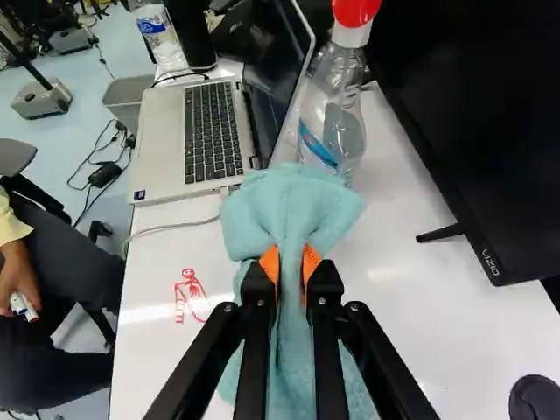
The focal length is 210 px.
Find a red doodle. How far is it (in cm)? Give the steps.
Pixel: (197, 293)
Edge pixels: (175, 296), (206, 295)
Apparent size = √((206 - 175)² + (296 - 295)²) = 31 px
True size ≈ 4.3 cm
Distance = focal length · true size / apparent size = 210 · 4.3 / 31 = 29.1 cm
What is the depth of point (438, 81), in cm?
28.6
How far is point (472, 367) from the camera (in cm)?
25.3
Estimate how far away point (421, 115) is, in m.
0.330
